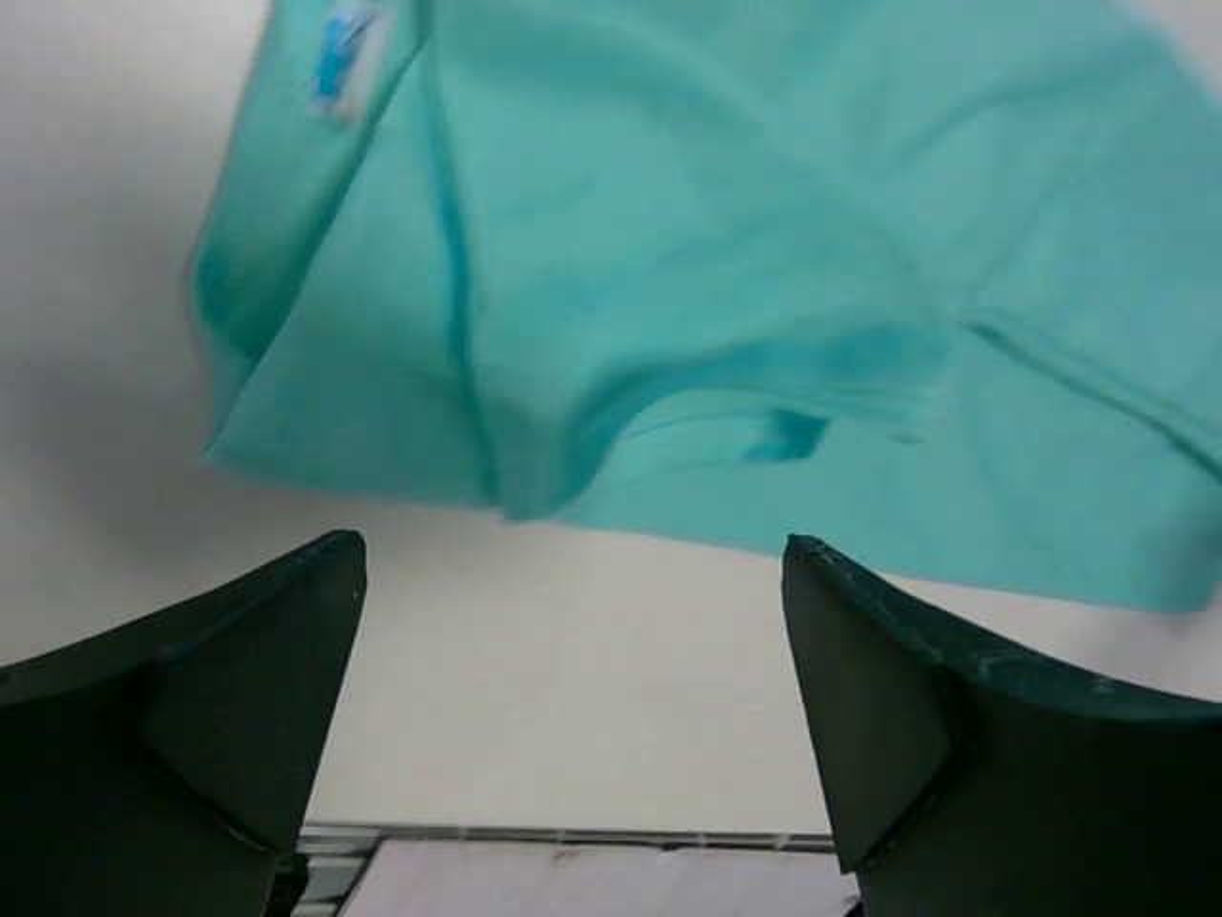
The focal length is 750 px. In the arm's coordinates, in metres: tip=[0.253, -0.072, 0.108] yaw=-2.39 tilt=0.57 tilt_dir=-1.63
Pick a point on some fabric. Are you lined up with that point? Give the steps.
Fabric: pixel (850, 272)
Spot straight below the gripper: (450, 384)
Gap right in the picture ≈ 0.140 m
Gap up in the picture ≈ 0.020 m
Picture right, in the arm's axes = (cos(yaw), sin(yaw)) = (cos(-2.39), sin(-2.39)) = (-0.731, -0.683)
Picture up, in the arm's axes = (-sin(yaw), cos(yaw)) = (0.683, -0.731)
Move = gap right × picture right + gap up × picture up = 0.140 × (-0.731, -0.683) + 0.020 × (0.683, -0.731) = (-0.089, -0.110) m
Goal = tip + move = (0.253, -0.072) + (-0.089, -0.110) = (0.164, -0.182) m
Length of the move = √((-0.089)² + (-0.110)²) = 0.141 m
Lined up (within 0.02 m)? 0.141 ≥ 0.02, so no
